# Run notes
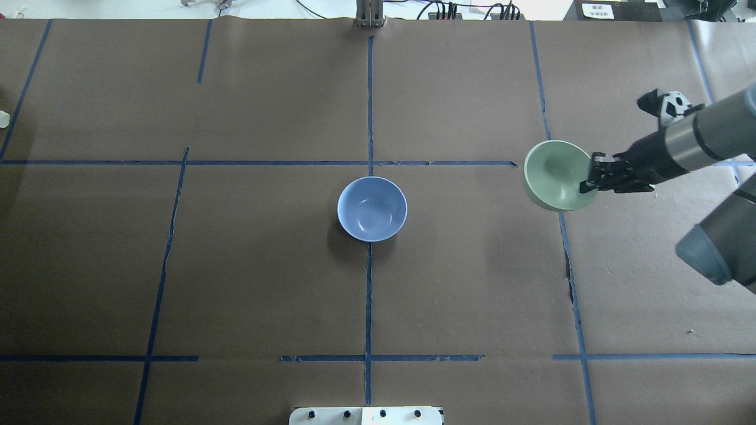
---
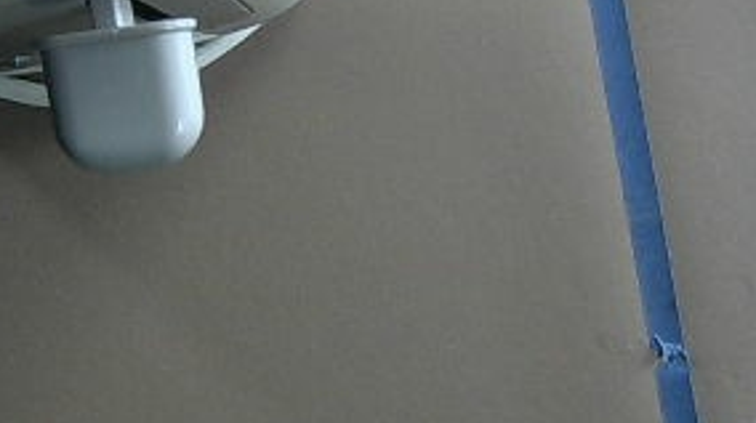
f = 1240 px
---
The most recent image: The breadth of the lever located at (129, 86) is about 2.6 cm.
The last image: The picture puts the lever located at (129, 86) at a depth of 22.2 cm.
